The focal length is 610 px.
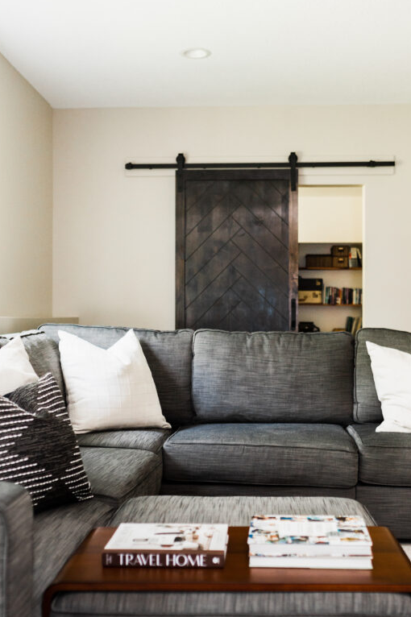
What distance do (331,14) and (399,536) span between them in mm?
2865

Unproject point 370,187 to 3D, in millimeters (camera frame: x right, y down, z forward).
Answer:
(1363, -1002, 5031)

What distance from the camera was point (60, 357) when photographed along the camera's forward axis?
2899mm

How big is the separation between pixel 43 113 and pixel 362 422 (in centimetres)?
361

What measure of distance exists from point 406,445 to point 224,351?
3.38 ft

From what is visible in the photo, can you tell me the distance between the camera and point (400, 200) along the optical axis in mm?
5016

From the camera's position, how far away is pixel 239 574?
1259mm

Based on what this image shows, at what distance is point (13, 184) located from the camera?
4.34 meters

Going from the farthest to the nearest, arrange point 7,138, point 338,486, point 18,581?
point 7,138 → point 338,486 → point 18,581

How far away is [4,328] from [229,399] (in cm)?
159

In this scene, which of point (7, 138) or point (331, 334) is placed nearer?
point (331, 334)

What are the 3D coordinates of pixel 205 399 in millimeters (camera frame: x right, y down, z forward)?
(3, 461, 3096)

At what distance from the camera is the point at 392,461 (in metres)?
2.52

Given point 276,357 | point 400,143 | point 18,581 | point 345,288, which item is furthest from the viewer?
point 345,288

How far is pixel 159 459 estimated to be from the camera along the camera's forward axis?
2.55 m

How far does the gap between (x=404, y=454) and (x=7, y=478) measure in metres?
1.67

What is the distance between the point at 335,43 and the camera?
3.94m

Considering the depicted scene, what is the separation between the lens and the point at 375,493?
100.0 inches

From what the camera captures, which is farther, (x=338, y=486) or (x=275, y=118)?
(x=275, y=118)

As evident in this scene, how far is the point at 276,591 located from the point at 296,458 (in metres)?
1.35

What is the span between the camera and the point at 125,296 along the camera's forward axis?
5227 mm

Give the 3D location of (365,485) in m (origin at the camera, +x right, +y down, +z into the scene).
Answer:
(0.68, 0.75, 2.55)

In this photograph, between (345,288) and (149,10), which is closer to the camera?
(149,10)
